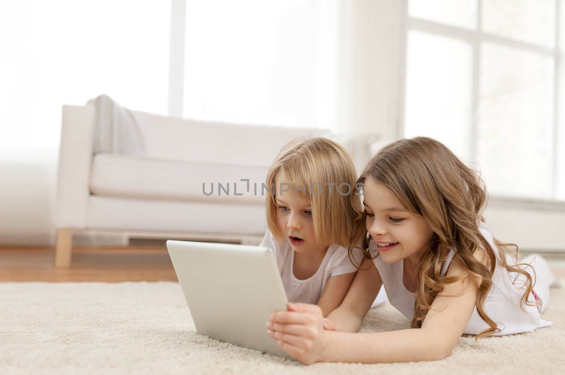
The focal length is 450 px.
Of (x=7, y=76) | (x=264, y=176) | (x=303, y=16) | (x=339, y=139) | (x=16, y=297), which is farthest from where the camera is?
(x=303, y=16)

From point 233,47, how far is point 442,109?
1706 millimetres

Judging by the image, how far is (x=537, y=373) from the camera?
0.62 metres

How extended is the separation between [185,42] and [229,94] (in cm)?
46

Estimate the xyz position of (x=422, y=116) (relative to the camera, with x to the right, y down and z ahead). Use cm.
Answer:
(110, -56, 358)

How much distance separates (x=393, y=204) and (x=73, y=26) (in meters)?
2.72

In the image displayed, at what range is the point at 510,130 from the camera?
3682 mm

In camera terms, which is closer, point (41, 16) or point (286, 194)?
point (286, 194)

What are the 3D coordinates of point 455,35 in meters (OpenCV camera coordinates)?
(1.40, -1.23, 3.67)

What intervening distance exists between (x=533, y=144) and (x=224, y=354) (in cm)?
381

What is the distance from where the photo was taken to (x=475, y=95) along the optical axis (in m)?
3.66

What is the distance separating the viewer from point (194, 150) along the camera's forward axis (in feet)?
7.97

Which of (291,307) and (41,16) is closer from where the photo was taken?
(291,307)

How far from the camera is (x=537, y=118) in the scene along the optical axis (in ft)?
12.3

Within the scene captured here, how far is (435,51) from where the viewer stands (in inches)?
143

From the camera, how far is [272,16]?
3.29 meters

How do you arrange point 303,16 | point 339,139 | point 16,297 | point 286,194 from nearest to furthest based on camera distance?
point 286,194, point 16,297, point 339,139, point 303,16

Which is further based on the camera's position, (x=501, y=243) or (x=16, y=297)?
(x=16, y=297)

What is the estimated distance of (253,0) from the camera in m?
3.25

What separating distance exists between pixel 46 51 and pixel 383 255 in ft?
8.76

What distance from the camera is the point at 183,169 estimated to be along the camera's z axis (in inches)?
70.5

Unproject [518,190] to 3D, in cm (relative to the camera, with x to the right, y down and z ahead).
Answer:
(190, 2, 366)

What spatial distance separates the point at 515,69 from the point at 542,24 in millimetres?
506
